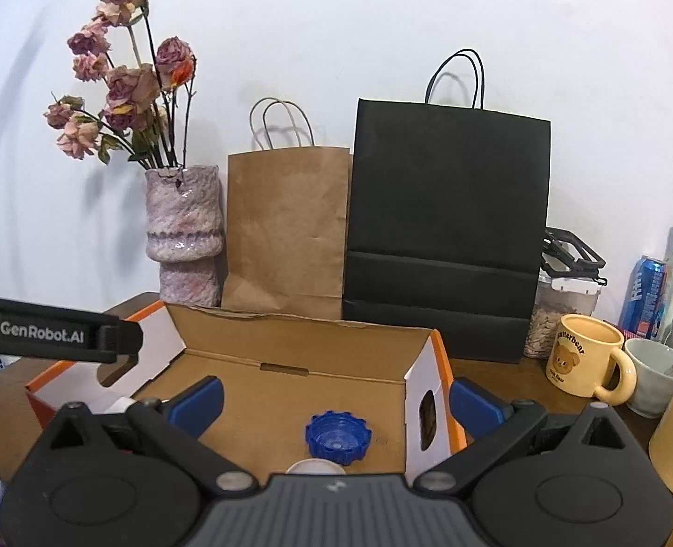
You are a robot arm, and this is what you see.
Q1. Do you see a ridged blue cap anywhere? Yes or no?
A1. yes

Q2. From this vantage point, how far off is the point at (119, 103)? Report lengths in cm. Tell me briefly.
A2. Maybe 35.4 centimeters.

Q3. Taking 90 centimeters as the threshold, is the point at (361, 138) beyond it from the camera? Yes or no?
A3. no

